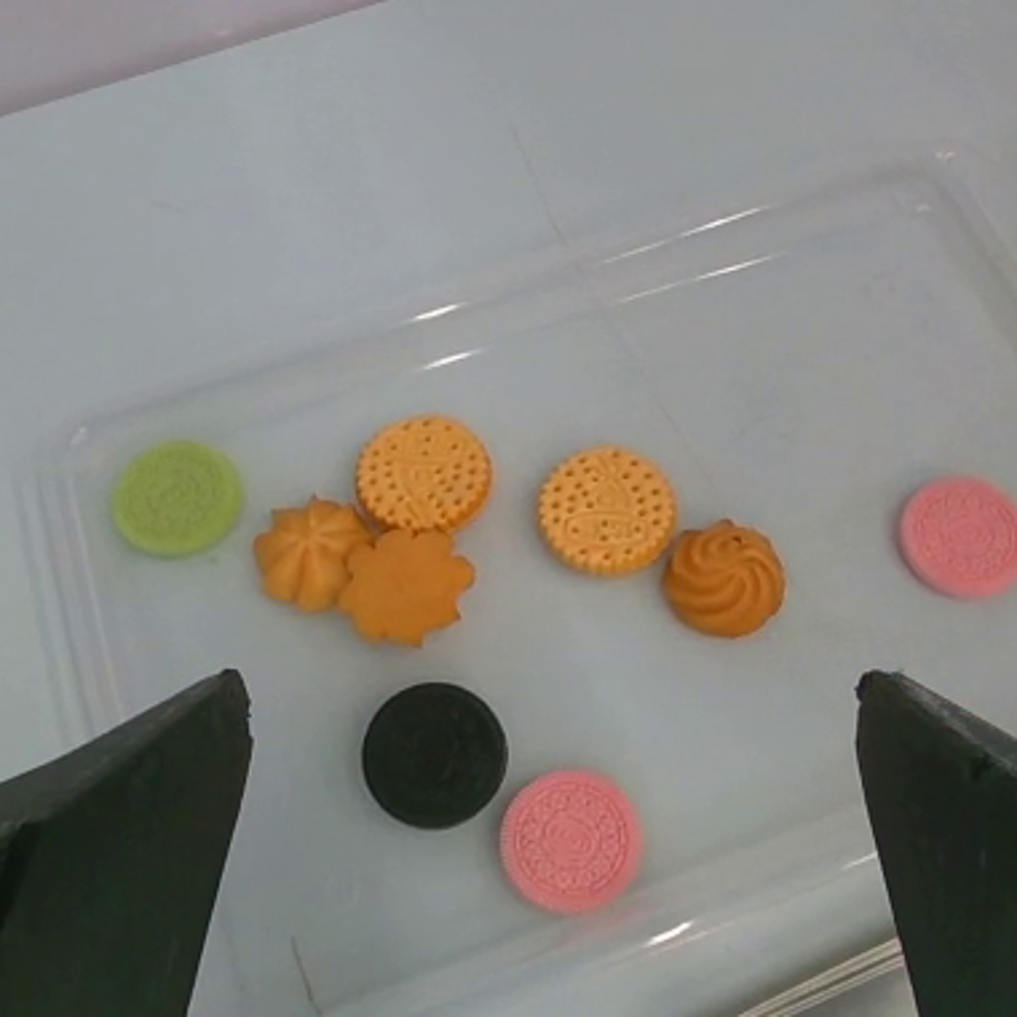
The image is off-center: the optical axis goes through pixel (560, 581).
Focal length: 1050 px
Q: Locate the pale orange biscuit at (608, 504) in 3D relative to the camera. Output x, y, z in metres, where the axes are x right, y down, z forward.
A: (0.017, -0.027, 0.366)
